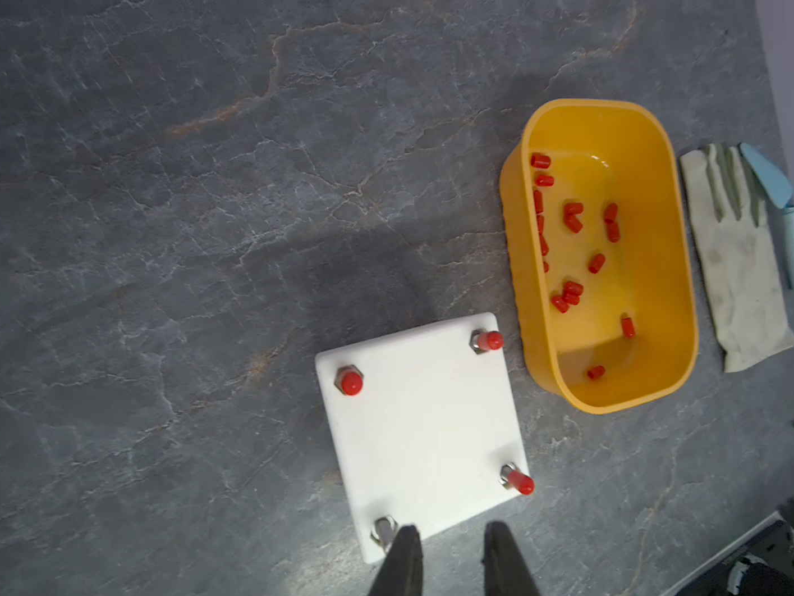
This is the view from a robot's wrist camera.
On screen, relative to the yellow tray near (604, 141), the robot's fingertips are lower.
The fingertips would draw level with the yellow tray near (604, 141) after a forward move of 345 millimetres.
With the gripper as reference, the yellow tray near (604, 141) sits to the right.
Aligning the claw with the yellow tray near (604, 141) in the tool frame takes 154 millimetres to the right and 76 millimetres up.
